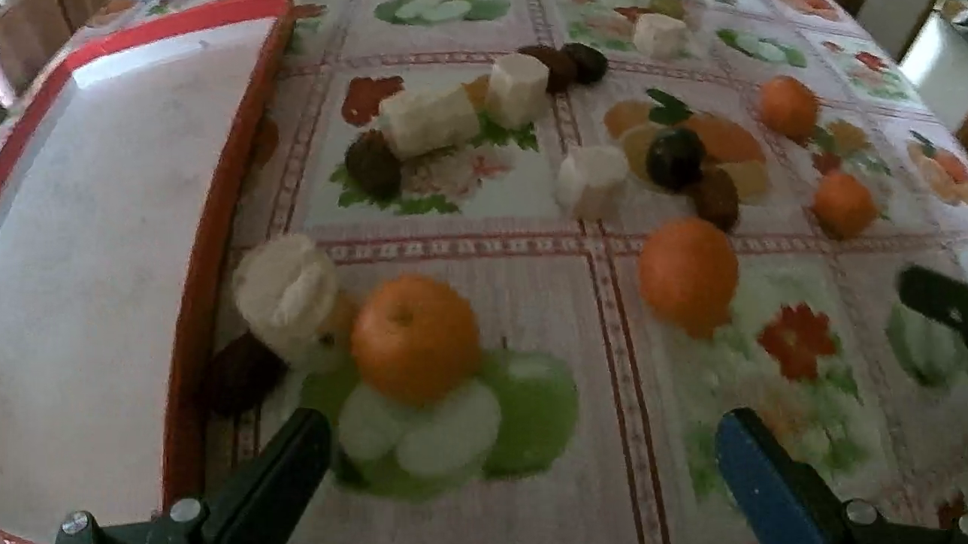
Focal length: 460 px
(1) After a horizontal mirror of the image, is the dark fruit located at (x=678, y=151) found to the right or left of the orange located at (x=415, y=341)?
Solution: left
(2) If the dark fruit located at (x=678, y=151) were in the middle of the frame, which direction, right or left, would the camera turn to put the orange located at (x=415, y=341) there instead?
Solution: left
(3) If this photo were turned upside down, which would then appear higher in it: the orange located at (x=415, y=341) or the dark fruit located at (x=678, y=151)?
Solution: the orange
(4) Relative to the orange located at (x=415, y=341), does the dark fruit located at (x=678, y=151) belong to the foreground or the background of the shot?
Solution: the background
